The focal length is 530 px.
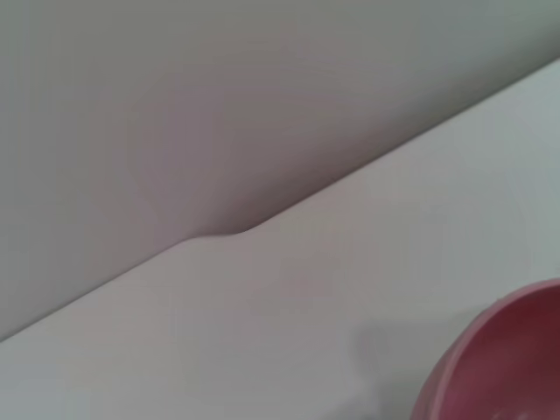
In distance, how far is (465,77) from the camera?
1.353 feet

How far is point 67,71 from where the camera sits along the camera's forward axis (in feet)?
0.95

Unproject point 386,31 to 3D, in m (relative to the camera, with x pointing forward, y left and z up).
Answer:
(0.353, -0.074, 0.119)

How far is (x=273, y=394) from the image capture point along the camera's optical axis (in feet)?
1.10

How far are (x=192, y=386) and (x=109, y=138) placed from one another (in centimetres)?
17.1

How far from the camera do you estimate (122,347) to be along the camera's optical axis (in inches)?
15.59

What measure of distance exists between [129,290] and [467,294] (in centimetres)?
25.3

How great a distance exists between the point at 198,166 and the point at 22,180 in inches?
4.36

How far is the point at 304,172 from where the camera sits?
420 mm

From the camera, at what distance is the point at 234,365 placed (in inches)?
14.07

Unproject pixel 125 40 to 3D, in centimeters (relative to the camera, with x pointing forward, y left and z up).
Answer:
(28.9, 8.0, 9.3)

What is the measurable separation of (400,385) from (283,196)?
0.18 metres

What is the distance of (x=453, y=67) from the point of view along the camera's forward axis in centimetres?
40.0

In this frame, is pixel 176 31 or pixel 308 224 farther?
pixel 308 224

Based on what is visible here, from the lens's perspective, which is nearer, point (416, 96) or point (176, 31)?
point (176, 31)

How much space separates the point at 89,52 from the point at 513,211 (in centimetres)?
27.8

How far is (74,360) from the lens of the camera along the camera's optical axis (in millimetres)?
402

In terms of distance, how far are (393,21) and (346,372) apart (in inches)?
8.89

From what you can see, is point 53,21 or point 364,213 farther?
point 364,213

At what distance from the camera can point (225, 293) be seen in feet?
1.29

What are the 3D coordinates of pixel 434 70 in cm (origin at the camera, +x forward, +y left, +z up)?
(39.5, -11.8, 10.4)
